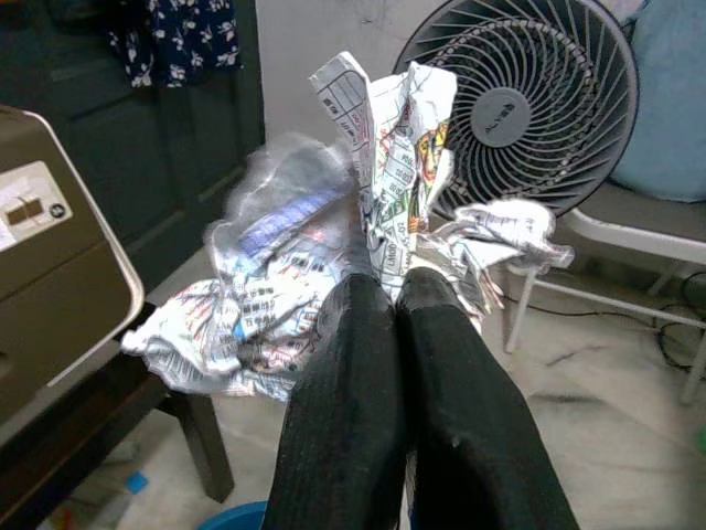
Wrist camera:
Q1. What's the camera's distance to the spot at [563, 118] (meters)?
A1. 0.443 meters

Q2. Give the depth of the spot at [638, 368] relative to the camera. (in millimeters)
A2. 1004 millimeters

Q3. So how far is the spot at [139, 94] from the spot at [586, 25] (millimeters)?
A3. 875 millimeters

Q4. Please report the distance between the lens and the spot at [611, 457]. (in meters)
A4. 0.854 meters

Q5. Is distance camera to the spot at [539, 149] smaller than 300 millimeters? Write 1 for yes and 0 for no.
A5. 0

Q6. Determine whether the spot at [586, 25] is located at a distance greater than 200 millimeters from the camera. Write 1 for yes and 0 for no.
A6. 1

